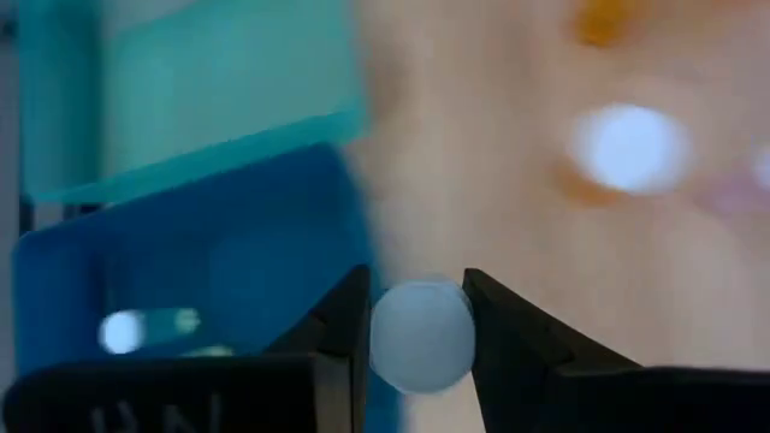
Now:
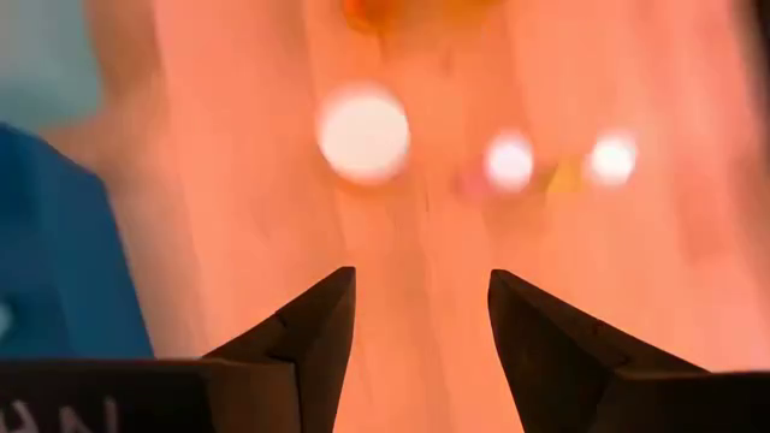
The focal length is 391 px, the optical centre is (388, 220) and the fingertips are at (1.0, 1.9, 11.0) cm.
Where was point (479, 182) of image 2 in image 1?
[730, 196]
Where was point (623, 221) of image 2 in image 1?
out of view
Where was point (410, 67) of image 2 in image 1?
[646, 80]
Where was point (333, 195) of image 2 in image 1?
[568, 201]
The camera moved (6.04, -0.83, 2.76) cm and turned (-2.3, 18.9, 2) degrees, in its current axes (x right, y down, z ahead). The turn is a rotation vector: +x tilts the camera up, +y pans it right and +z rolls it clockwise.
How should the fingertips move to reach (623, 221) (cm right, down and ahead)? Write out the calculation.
Same point in image 1: out of view, so can't triangulate
Depth ~ 27.0 cm
Right of the camera ~ 16.4 cm
Down from the camera ~ 0.1 cm
From the fingertips = (right, down, depth) - fingertips = (16.4, 0.1, 27.0) - (1.0, 1.9, 11.0) = (15.4, -1.8, 16.0) cm
If I closed now, would that point be between the fingertips? no
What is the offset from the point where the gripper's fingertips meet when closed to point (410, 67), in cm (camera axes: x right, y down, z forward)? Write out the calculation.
Same point in image 1: (646, 80)
Lens distortion: small
With the camera's turn undone = (646, 80) rotated by (2.3, -18.9, -2) degrees = (487, 77)
Shift in x = 487 - 410 = 77 px
Pixels from centre = 487 - 388 = 99 px
Depth = (focal length * move right - pixels from centre * move ahead) / shift = (391 * 6.04 - 99 * 2.76) / 77 = (2361.64 - 273.24) / 77 = 2088.4 / 77 = 27.1 cm
Right of the camera = (x - centre x) * depth / focal length = (410 - 388) * 27.1 / 391 = 1.5 cm
Down from the camera = (y - centre y) * depth / focal length = (67 - 220) * 27.1 / 391 = -10.6 cm
From the fingertips = (right, down, depth) - fingertips = (1.5, -10.6, 27.1) - (1.0, 1.9, 11.0) = (0.5, -12.5, 16.1) cm
If I closed now, would that point be between the fingertips? no
